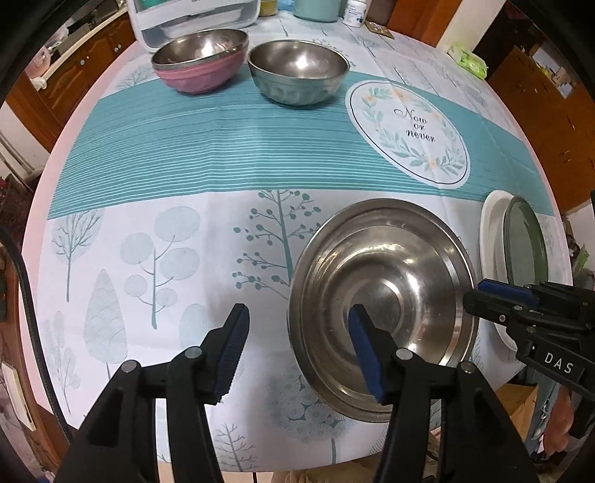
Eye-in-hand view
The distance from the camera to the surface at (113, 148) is 18.7 cm.
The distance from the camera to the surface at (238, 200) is 18.6 cm.
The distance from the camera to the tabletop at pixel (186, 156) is 19.2 cm.
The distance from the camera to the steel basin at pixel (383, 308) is 17.3 cm.
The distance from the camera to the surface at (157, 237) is 16.9 cm.
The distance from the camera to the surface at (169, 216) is 17.5 cm.
